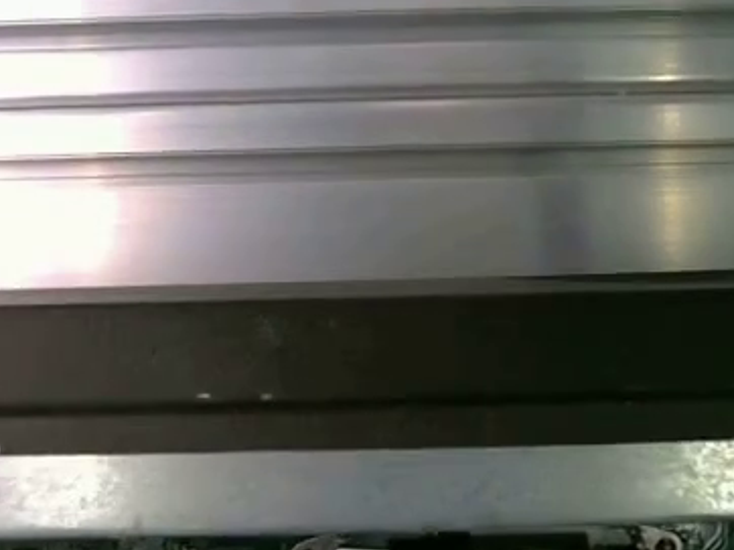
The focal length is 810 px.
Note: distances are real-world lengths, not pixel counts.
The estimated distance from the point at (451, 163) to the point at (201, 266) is 83 mm.
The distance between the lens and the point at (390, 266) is 247 mm.
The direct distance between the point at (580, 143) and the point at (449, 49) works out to 49 mm.
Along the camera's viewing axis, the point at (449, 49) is 240 mm out.
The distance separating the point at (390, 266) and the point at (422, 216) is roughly 18 mm.
